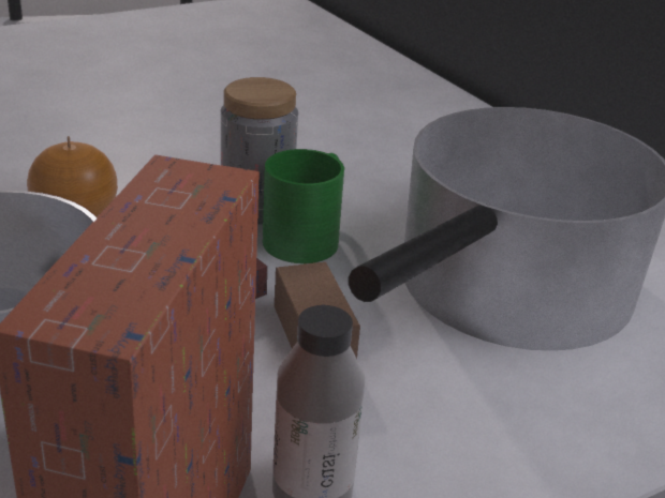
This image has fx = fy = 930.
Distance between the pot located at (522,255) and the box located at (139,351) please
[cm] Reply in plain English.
Estimated: 38.7 cm.
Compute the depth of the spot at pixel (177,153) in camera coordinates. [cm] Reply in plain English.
96.0 cm or so.
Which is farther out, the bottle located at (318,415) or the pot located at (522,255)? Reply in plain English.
It's the pot.
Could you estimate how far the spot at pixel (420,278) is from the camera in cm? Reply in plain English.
Close to 74.6 cm.
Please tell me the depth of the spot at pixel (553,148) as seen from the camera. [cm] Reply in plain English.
Close to 83.2 cm.
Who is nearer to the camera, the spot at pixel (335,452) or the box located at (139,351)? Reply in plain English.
the box located at (139,351)
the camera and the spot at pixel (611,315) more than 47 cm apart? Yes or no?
yes
